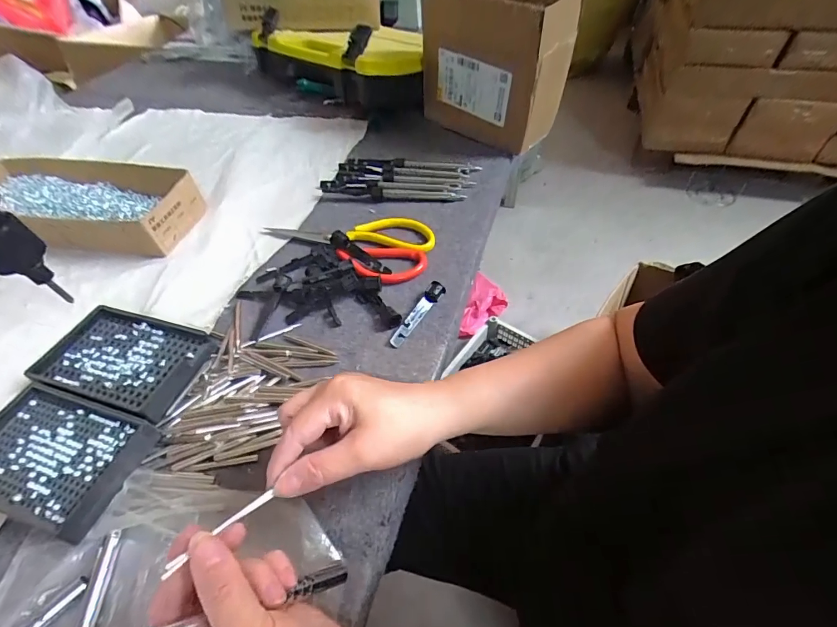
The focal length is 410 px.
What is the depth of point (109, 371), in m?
0.375
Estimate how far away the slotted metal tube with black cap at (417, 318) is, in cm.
41.7
